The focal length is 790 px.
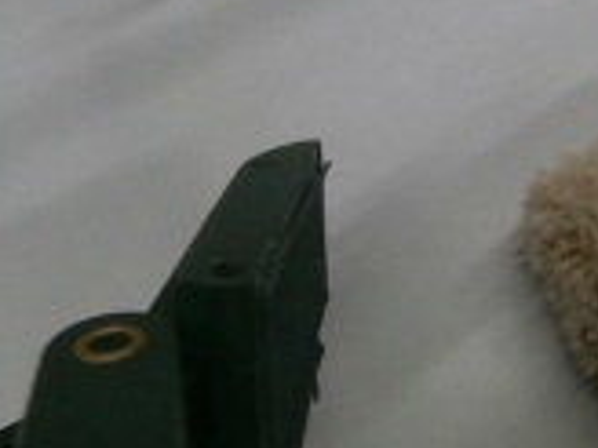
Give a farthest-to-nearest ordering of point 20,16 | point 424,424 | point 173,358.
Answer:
1. point 20,16
2. point 424,424
3. point 173,358

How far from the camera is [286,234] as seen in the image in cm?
8.0

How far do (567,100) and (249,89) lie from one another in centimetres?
5.9

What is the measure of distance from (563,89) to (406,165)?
0.118 ft

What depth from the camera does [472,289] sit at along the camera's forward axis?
128 mm

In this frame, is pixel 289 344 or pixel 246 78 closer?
pixel 289 344

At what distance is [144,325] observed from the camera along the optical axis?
0.073 m

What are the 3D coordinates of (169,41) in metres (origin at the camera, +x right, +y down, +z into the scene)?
(-0.022, -0.032, 0.142)

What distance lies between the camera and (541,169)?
137mm

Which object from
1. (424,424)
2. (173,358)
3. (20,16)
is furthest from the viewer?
(20,16)

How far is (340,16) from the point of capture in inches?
5.75

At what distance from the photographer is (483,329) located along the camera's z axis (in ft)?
0.413

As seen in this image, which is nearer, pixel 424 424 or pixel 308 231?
pixel 308 231

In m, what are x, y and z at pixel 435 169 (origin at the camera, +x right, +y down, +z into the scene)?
(0.024, -0.009, 0.136)

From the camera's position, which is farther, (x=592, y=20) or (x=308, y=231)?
(x=592, y=20)

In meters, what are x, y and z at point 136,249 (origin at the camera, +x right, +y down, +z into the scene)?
(-0.024, 0.004, 0.128)

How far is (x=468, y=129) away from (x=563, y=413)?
0.051m

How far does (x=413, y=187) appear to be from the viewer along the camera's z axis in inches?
5.29

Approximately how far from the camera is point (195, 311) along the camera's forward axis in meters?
0.073

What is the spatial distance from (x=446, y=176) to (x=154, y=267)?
0.165 ft

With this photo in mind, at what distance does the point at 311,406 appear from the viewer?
12.0 cm

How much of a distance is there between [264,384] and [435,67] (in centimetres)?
8.7

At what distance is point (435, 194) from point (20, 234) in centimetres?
6.6
